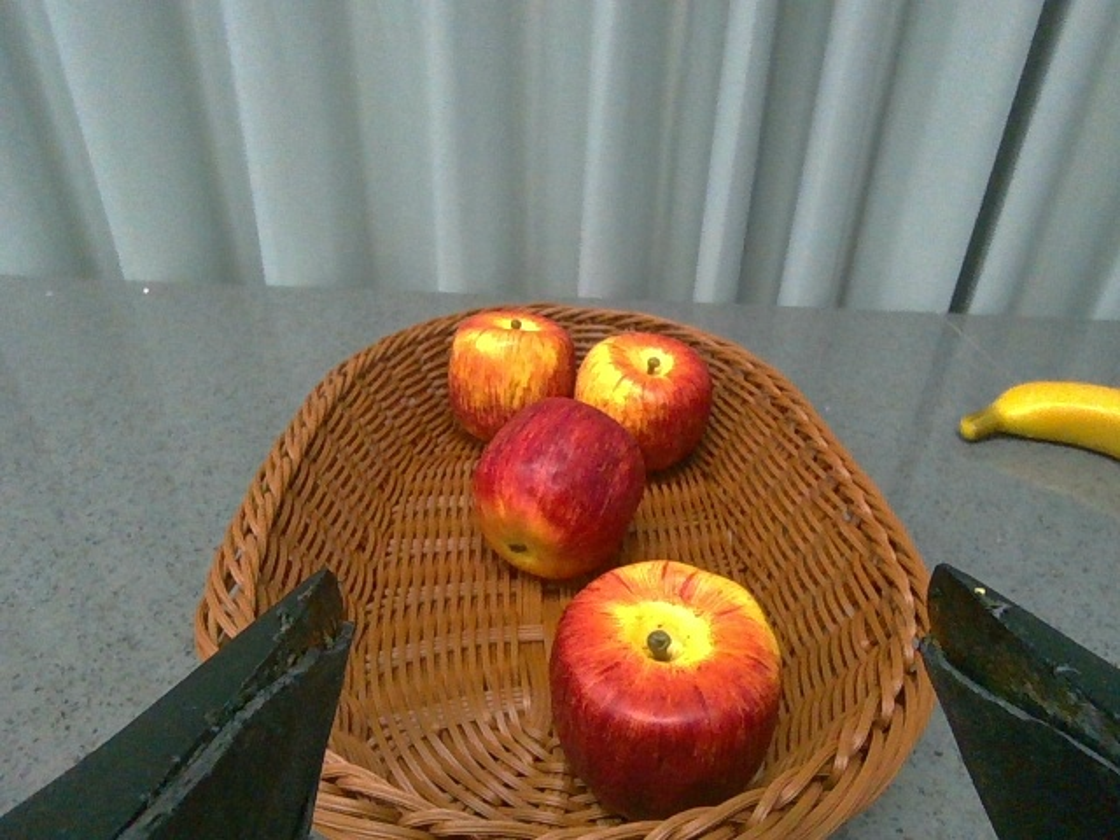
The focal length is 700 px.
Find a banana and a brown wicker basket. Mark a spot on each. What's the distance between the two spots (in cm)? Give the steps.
Banana: pixel (1059, 412), depth ~ 43.0 cm
Brown wicker basket: pixel (445, 751), depth ~ 22.8 cm
Difference in the image plane ~ 36.7 cm
Depth difference = 43.0 - 22.8 = 20.2 cm
Distance = sqrt(difference in the image plane**2 + depth difference**2) = sqrt(36.7**2 + 20.2**2) = 41.9 cm
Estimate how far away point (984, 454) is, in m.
0.429
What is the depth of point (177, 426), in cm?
43.0
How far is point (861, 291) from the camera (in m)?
0.670
